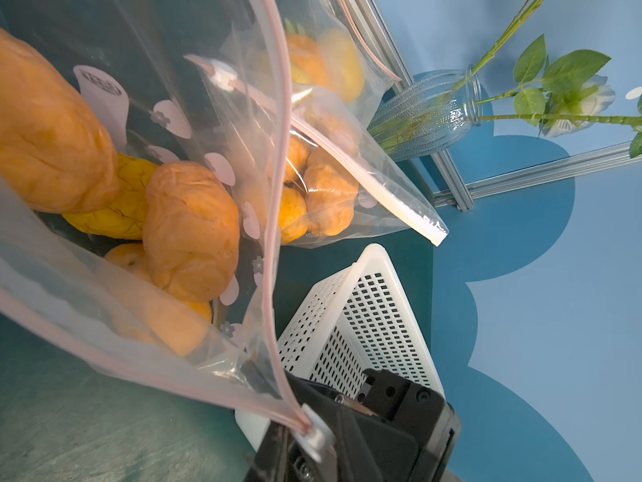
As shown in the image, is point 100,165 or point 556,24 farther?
point 556,24

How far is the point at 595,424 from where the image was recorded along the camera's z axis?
0.533 metres

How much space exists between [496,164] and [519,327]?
0.377 m

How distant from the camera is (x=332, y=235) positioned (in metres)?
0.302

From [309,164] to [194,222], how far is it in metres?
0.142

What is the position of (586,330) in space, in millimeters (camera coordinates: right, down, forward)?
(561, 177, 575)

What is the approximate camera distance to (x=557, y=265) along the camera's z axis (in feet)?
2.068

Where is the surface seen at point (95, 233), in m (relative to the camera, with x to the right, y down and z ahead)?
(-0.143, -0.004, 0.166)

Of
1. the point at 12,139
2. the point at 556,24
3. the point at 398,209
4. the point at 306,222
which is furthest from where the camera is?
the point at 556,24

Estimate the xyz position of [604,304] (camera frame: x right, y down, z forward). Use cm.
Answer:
(58.9, 12.3, 57.0)

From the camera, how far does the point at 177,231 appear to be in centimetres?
15.4

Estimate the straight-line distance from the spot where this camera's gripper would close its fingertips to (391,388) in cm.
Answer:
9.6

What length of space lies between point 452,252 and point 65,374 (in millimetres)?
793

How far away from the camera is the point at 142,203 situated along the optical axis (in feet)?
0.568

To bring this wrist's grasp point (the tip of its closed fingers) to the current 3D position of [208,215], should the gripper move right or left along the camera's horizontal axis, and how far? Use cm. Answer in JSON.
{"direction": "left", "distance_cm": 6.4}

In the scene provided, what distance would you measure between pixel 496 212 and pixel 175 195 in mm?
788

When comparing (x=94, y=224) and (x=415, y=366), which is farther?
(x=415, y=366)

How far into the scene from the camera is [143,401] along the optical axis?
0.208 metres

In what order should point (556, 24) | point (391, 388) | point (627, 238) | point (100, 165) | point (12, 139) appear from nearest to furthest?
point (12, 139)
point (100, 165)
point (391, 388)
point (556, 24)
point (627, 238)

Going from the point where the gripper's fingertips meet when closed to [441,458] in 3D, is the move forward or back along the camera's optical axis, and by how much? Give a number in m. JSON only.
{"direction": "forward", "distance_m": 0.037}

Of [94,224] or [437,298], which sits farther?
[437,298]

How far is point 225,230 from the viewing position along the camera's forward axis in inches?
6.50

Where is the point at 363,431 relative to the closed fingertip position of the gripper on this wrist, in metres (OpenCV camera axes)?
(0.024, 0.034, 0.039)

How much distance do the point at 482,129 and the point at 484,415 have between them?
617 mm

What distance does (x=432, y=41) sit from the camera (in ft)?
1.536

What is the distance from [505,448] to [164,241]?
0.800m

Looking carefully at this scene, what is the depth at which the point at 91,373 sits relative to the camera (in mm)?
185
